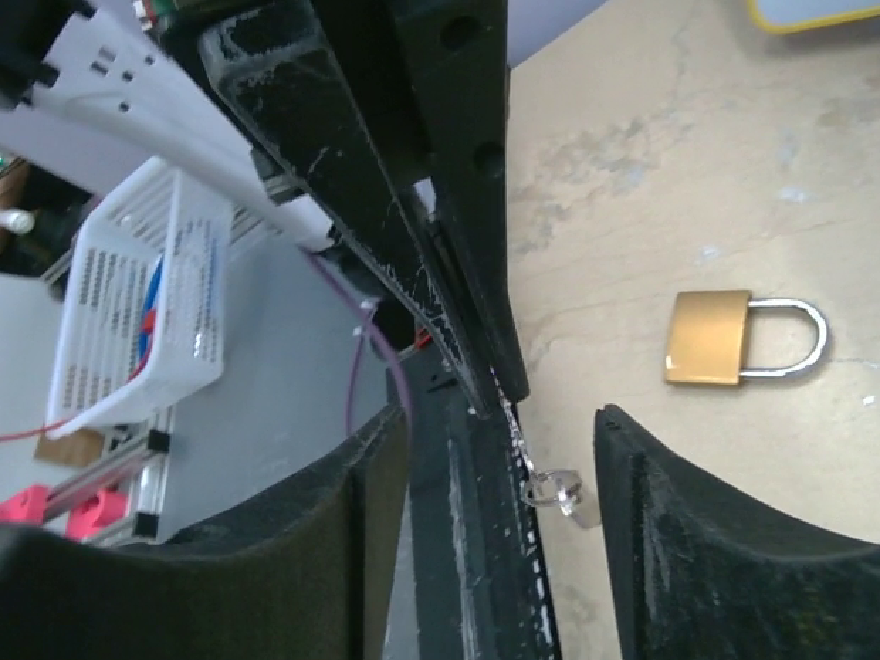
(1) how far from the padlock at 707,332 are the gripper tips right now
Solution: Approx. 29.3 centimetres
